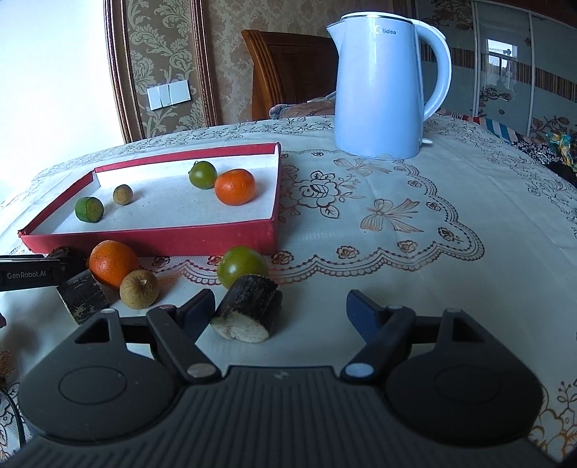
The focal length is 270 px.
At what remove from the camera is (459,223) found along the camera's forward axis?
0.23m

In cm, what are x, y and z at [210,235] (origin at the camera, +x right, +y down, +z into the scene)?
(-5.3, 0.6, 20.1)

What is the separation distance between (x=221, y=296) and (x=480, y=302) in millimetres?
186

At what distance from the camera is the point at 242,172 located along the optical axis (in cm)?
27.4

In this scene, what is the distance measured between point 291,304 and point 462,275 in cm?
13.3

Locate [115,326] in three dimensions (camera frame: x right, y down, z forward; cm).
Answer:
(-5.2, 3.1, 6.9)

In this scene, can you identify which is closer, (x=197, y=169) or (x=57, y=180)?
(x=197, y=169)

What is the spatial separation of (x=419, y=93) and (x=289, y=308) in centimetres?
37.4

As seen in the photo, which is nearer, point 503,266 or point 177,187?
point 503,266

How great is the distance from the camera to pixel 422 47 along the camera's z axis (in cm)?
248.8

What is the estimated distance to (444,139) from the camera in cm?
45.9

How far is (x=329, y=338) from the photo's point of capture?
147 mm

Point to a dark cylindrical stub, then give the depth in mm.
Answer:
(249, 311), 134 mm

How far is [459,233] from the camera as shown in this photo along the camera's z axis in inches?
8.43

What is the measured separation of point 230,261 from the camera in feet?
0.56

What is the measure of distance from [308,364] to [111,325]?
0.10m

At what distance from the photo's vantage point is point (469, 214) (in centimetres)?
23.8

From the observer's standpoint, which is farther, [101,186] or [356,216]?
[101,186]
